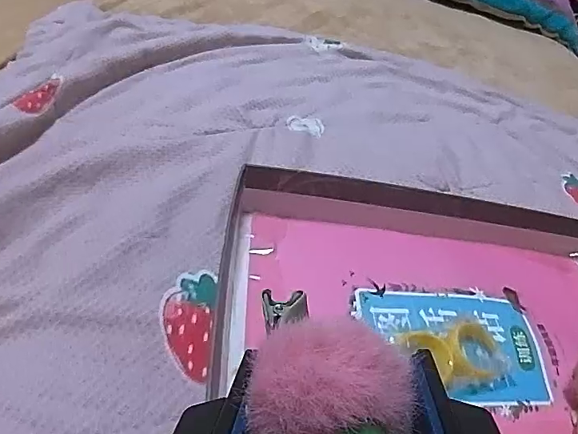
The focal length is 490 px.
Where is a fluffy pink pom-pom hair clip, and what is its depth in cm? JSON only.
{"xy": [328, 393], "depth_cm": 8.7}
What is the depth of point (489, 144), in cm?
51.4
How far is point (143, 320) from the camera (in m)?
0.251
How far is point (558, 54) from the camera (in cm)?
101.2
